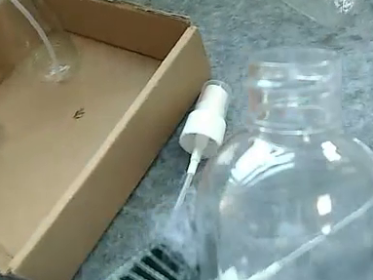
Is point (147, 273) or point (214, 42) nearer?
point (147, 273)

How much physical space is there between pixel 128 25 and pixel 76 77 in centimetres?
5.4

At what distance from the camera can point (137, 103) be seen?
22.2cm

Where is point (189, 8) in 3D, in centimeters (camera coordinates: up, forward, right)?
(9.3, 31.6, 0.2)

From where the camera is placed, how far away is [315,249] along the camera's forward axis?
9.5 centimetres

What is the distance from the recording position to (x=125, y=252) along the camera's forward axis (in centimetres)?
22.7

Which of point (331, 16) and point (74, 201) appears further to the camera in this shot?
point (331, 16)

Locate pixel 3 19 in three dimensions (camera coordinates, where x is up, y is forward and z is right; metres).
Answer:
(0.076, 0.295, -0.115)

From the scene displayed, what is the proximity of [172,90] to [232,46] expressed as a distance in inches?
2.63

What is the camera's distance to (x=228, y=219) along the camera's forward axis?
10.2 cm

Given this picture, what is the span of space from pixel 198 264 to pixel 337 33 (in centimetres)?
20.3

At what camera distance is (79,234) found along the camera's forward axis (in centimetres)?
21.8

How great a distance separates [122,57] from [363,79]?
0.157 metres

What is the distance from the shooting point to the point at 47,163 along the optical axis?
27.3 centimetres

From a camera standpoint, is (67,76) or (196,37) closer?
(196,37)

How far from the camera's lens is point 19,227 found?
25.3cm

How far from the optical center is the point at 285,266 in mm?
97
